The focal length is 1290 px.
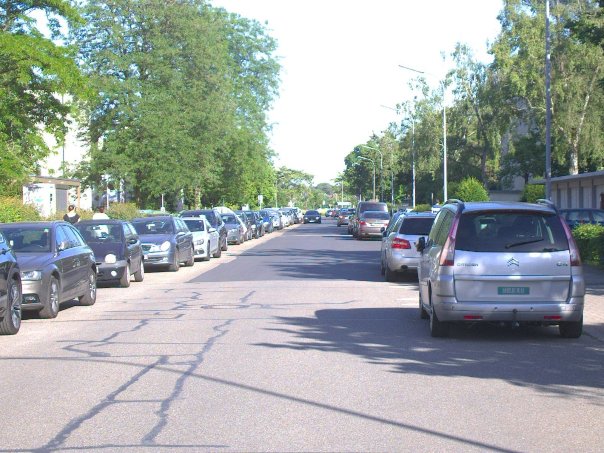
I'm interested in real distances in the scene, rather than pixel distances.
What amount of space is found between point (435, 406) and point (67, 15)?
38572mm

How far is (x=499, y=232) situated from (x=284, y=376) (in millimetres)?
4134

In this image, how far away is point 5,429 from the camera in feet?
29.3

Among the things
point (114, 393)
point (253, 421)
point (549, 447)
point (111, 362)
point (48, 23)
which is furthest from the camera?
point (48, 23)

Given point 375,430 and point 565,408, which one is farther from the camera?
point 565,408

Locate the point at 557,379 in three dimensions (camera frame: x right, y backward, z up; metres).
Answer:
(2.28, -11.59, -1.36)

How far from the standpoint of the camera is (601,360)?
13.2 metres

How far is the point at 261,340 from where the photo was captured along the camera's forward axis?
14951 mm

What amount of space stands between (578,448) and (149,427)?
2868 mm

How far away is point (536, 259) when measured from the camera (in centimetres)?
1463

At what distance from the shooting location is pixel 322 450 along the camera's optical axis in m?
8.09

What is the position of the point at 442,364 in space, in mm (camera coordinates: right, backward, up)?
(1375, -12663, -1346)

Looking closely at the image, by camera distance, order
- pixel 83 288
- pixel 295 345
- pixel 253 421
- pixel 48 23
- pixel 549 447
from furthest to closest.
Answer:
pixel 48 23, pixel 83 288, pixel 295 345, pixel 253 421, pixel 549 447

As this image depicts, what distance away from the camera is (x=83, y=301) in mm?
22403

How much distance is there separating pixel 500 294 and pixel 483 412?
5082mm

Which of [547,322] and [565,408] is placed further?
[547,322]

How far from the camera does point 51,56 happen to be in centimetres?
4191

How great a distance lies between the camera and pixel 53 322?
60.0 ft

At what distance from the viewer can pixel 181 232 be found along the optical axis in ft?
115

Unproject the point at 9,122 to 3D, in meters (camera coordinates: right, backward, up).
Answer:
(-9.67, -42.64, 3.40)

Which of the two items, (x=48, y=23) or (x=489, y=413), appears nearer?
(x=489, y=413)

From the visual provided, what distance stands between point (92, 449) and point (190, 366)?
4349 millimetres

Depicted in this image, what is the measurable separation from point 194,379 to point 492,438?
3745mm
